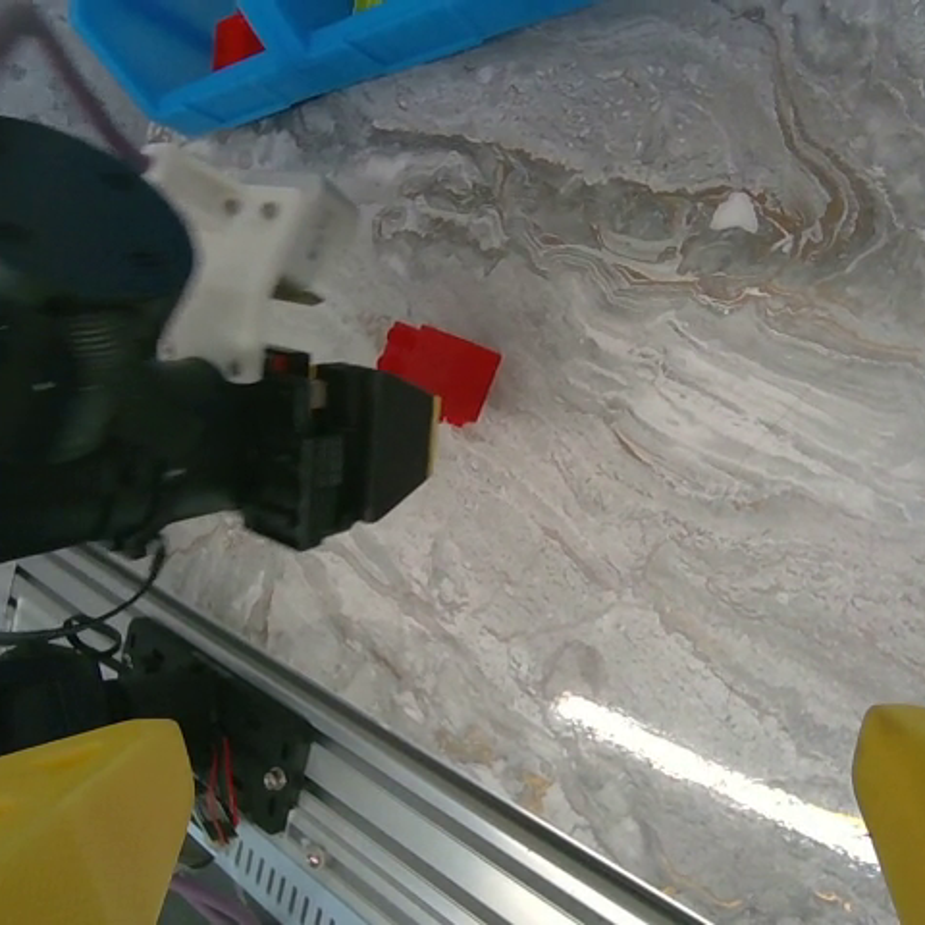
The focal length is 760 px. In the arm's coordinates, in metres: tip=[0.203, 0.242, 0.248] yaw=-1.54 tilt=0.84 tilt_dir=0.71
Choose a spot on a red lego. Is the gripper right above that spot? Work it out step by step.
Red lego: at (440, 369)
Going straight down, the gripper lands at: (878, 640)
Offset right in the picture ≈ -0.180 m
Offset up in the picture ≈ 0.131 m
Picture right, in the arm's axes = (cos(yaw), sin(yaw)) = (cos(-1.54), sin(-1.54)) = (0.031, -1.000)
Picture up, in the arm's axes = (-sin(yaw), cos(yaw)) = (1.000, 0.031)
Move = offset right × picture right + offset up × picture up = -0.180 × (0.031, -1.000) + 0.131 × (1.000, 0.031) = (0.125, 0.184) m
Goal = tip + move = (0.203, 0.242) + (0.125, 0.184) = (0.328, 0.426) m
Length of the move = √(0.125² + 0.184²) = 0.222 m
Lined up (within 0.02 m)? 0.222 ≥ 0.02, so no
